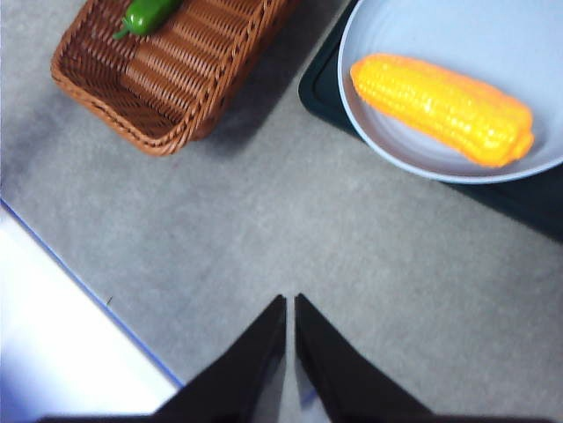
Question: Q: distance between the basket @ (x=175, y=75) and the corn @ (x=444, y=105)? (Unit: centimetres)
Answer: 25.9

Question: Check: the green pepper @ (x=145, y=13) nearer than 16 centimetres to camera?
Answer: no

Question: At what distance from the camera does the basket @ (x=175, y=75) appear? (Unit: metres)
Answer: 0.393

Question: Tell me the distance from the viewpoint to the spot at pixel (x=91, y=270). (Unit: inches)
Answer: 15.3

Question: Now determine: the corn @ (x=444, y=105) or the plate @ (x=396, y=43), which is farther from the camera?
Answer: plate

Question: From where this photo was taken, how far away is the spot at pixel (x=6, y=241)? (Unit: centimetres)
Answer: 43.4

